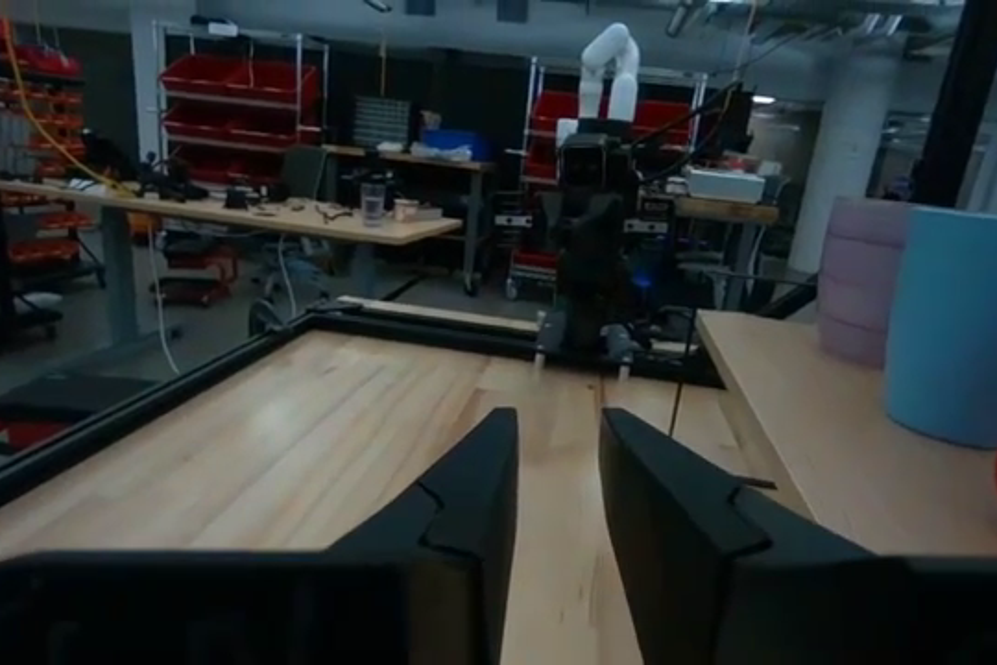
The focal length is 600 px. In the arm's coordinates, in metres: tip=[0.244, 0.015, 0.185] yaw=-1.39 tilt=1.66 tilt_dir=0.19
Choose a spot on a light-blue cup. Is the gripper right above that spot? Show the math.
Light-blue cup: pixel (984, 261)
Spot straight below the gripper: below the picture
Error right in the picture: about 0.181 m
Error up in the picture: about 0.146 m
Picture right, in the arm's axes = (cos(yaw), sin(yaw)) = (cos(-1.39), sin(-1.39)) = (0.180, -0.984)
Picture up, in the arm's axes = (-sin(yaw), cos(yaw)) = (0.984, 0.180)
Move = error right * picture right + error up * picture up = 0.181 * (0.180, -0.984) + 0.146 * (0.984, 0.180) = (0.176, -0.152) m
Target = tip + move = (0.244, 0.015) + (0.176, -0.152) = (0.420, -0.137) m
Distance to move = sqrt(0.176^2 + (-0.152)^2) = 0.233 m
Lined up (within 0.02 m)? 0.233 >= 0.02, so no
